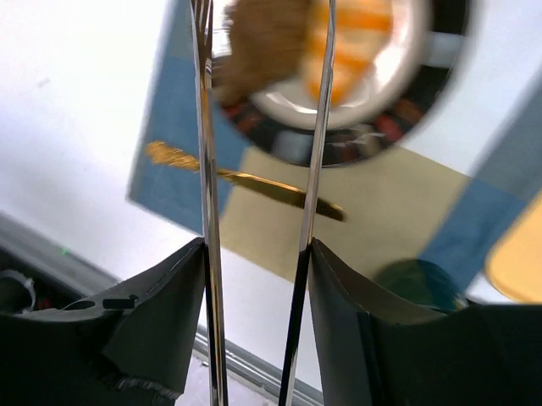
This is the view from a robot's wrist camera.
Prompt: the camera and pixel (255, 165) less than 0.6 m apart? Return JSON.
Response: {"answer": true}

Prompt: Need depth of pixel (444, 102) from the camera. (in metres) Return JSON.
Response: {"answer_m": 0.273}

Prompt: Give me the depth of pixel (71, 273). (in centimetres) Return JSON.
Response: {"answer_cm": 46.8}

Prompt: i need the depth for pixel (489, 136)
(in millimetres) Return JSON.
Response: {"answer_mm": 272}

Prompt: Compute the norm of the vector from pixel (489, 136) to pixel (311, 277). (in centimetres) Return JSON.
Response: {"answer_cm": 23.2}

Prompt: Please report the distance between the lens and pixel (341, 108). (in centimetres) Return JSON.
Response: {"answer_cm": 29.0}

